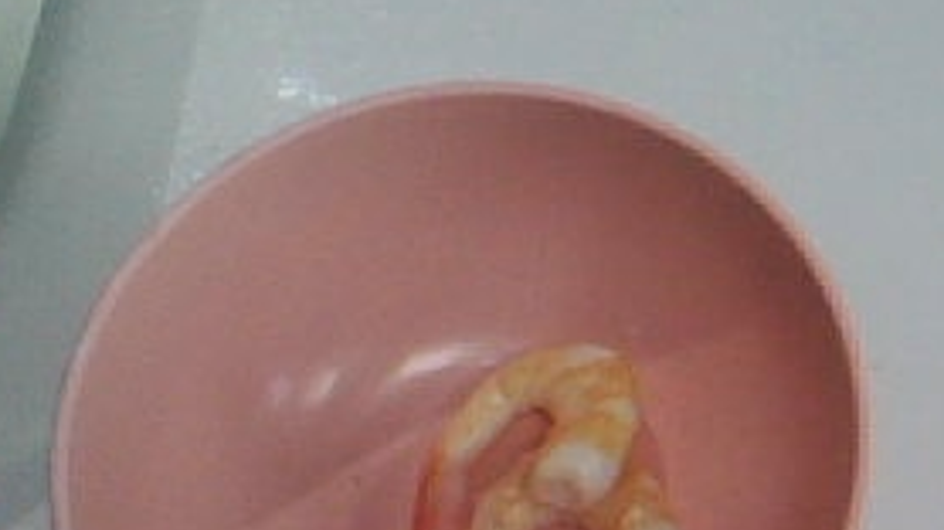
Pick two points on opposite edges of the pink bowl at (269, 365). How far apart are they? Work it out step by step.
Actual size ≈ 13.3 cm
Opposite edges: (56, 460), (864, 460)
Apparent size = 864 − 56 = 808 px
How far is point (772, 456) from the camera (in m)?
0.306
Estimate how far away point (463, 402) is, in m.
0.335
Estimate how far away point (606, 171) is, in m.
0.316
